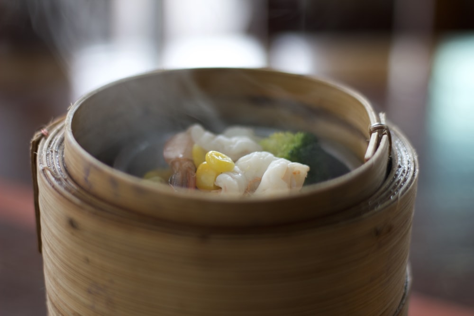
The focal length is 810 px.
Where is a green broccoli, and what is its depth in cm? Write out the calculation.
Location: (298, 152)
Opposite edges: (270, 134), (328, 175)
Size in the image = sqrt((328 - 270)^2 + (175 - 134)^2) = 71 px
True size ≈ 3.1 cm
Depth = focal length * true size / size in the image = 810 * 3.1 / 71 = 35.4 cm
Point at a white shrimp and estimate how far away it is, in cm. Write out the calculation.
Location: (262, 175)
Opposite edges: (216, 179), (308, 170)
Size in the image = sqrt((308 - 216)^2 + (179 - 170)^2) = 92 px
True size ≈ 3.6 cm
Depth = focal length * true size / size in the image = 810 * 3.6 / 92 = 31.7 cm
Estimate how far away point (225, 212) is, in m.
0.27
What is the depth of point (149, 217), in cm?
27.5
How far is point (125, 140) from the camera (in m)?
0.37
